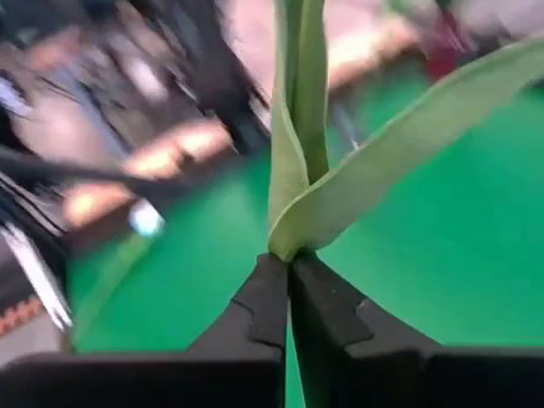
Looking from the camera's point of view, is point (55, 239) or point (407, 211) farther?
point (55, 239)

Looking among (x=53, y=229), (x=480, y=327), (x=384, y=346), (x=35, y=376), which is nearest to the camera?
(x=35, y=376)

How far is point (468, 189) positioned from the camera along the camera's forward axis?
464 millimetres

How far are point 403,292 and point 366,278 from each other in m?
0.039

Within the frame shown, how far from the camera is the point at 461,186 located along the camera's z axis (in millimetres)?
469

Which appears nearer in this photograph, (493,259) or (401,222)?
(493,259)

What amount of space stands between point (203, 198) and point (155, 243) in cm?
9.6

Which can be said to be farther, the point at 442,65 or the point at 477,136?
the point at 442,65

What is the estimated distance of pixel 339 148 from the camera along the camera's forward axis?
0.473 m

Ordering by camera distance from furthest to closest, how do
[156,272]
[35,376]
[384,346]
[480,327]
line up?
[156,272] → [480,327] → [384,346] → [35,376]

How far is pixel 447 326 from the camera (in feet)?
1.212

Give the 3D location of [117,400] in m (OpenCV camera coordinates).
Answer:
(-0.014, 0.018, 0.034)

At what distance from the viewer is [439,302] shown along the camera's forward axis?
0.386 m

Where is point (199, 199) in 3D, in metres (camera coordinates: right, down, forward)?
(-0.108, -0.006, 0.574)

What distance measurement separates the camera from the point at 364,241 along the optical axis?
454mm

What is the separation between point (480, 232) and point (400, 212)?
0.083 m

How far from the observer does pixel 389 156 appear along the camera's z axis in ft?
0.345

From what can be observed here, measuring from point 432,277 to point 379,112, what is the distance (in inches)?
10.93

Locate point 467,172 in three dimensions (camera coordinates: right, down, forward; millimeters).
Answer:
(231, -38, 480)

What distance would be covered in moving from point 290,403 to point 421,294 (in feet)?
0.545

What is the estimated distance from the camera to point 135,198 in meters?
0.606

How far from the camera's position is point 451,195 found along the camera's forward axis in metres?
0.465

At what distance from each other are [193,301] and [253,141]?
268 mm
